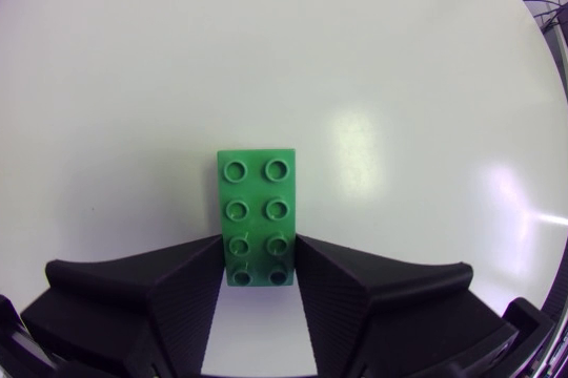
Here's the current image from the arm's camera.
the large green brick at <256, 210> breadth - 3.2 cm
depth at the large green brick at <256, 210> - 10.2 cm
